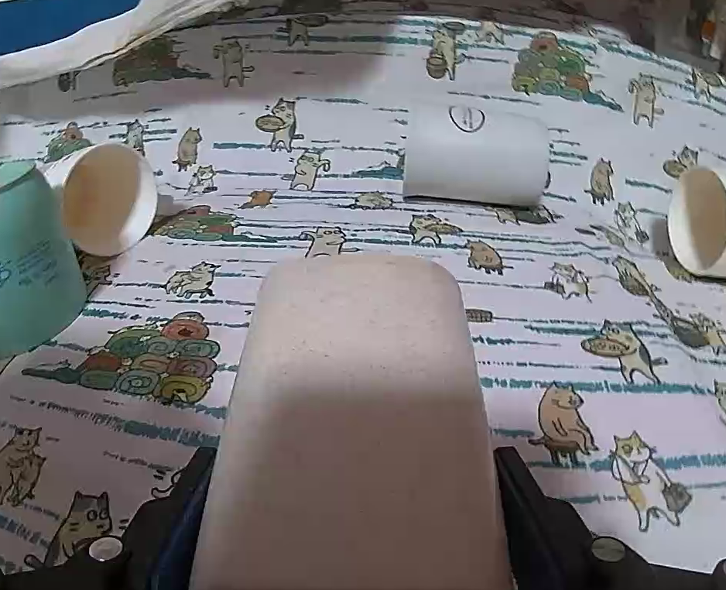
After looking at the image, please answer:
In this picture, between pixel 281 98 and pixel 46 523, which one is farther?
pixel 281 98

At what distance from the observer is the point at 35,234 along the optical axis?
0.669 feet

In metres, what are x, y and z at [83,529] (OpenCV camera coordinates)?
(-0.100, 0.082, 0.133)

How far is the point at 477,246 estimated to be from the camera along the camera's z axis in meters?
0.31

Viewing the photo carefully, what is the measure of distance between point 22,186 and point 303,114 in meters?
0.28

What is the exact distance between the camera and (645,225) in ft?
1.24

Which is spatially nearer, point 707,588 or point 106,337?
point 707,588

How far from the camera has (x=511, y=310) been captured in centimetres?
24.6

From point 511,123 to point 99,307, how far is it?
312 millimetres

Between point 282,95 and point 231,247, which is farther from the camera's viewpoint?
point 282,95

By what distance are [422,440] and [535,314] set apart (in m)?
0.17

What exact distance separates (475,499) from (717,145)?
47.6 centimetres

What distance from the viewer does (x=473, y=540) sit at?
0.244 ft

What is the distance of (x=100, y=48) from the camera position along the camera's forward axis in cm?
33.0

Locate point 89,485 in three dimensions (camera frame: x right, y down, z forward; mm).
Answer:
(-104, 71, 148)

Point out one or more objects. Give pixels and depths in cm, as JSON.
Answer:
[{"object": "beige speckled cup", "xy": [357, 427], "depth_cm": 9.3}, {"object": "paper cup", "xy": [106, 199], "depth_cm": 30.7}, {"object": "white cup", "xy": [474, 156], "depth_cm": 33.5}]

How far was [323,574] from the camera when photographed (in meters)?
0.07

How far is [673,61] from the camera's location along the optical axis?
347 millimetres
